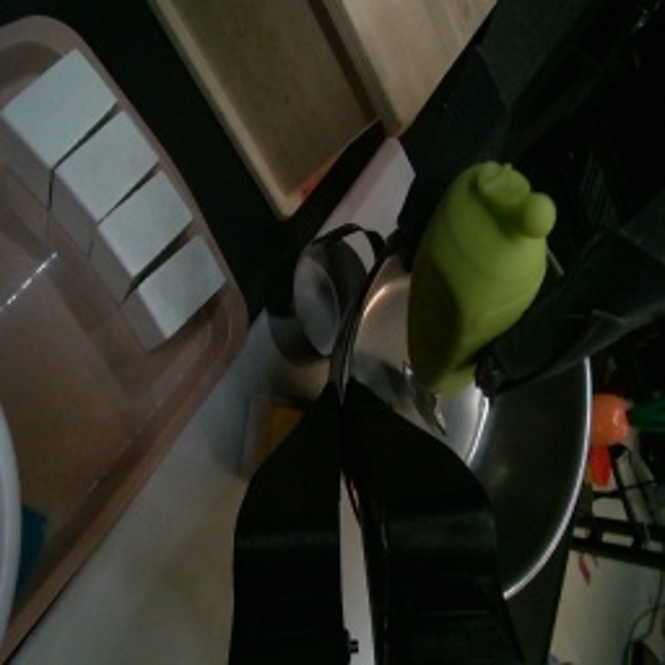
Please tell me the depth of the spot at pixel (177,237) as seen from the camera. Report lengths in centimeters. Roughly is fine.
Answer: 19cm, roughly.
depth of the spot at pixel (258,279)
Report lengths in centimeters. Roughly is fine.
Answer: I'd estimate 25cm.
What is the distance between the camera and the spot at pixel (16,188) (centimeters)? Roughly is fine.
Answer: Looks like 18cm.
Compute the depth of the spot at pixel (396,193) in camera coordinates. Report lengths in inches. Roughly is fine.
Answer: Estimated at 12in.
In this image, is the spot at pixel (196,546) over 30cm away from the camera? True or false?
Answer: False.
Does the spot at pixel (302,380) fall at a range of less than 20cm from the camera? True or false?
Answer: False.
